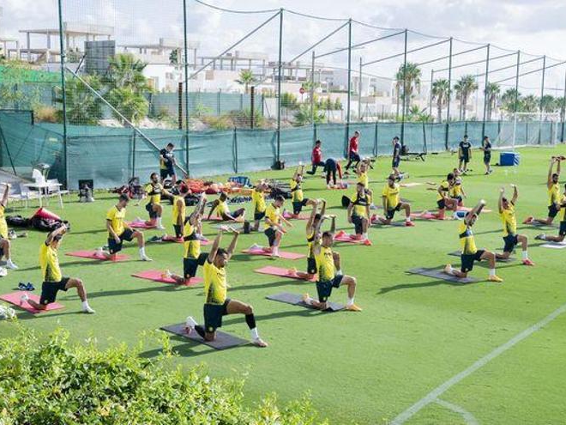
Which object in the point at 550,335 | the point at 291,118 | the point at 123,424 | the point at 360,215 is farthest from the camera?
the point at 291,118

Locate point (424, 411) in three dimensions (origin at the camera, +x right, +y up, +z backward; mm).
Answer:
(1853, -2614, -9147)

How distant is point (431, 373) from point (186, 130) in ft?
80.7

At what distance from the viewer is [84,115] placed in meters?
35.3

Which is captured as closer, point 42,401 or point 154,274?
point 42,401

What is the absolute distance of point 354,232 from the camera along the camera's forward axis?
21.7m

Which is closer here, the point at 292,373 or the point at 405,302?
the point at 292,373

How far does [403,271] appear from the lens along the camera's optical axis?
16741 mm

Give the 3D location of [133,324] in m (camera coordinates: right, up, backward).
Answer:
(-2.70, -2.01, -12.74)

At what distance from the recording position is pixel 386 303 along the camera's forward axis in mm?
14064

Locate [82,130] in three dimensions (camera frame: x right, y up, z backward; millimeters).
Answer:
(-9637, 3925, -34088)

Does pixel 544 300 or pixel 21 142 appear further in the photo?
pixel 21 142

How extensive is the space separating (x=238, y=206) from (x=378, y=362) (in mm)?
15969

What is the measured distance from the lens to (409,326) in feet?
41.3

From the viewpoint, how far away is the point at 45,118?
43.9 metres

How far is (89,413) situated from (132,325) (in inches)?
265

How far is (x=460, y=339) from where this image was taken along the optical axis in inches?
469

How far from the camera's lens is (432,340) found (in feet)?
39.0

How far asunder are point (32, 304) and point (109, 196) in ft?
50.0

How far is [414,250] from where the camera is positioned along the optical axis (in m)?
19.2

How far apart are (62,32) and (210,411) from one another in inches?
937

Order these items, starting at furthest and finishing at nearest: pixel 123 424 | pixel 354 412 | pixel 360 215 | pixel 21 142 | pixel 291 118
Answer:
1. pixel 291 118
2. pixel 21 142
3. pixel 360 215
4. pixel 354 412
5. pixel 123 424

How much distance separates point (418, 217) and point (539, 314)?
36.5ft
